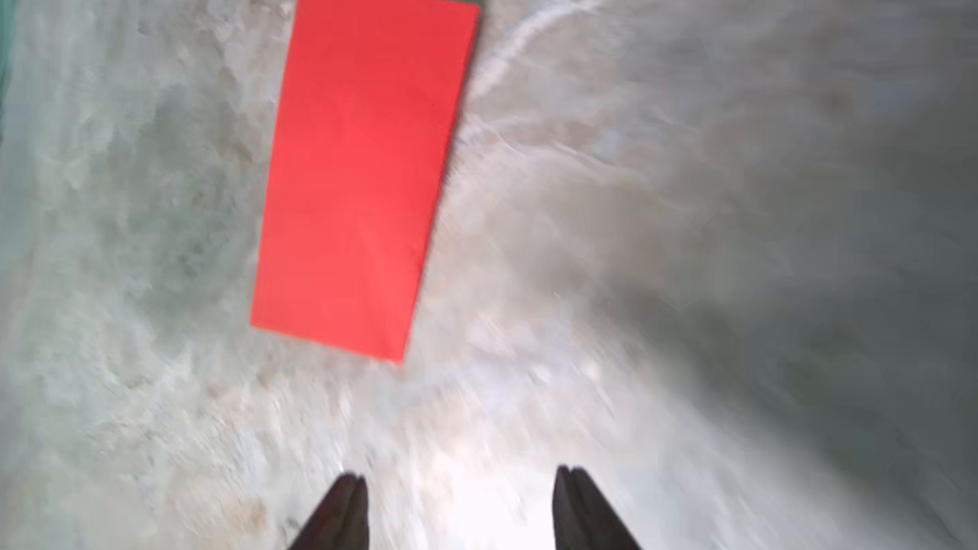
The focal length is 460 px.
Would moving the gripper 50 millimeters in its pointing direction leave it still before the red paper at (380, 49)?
Yes

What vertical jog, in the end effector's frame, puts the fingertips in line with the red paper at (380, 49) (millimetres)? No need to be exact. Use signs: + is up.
74

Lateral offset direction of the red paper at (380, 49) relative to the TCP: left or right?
left

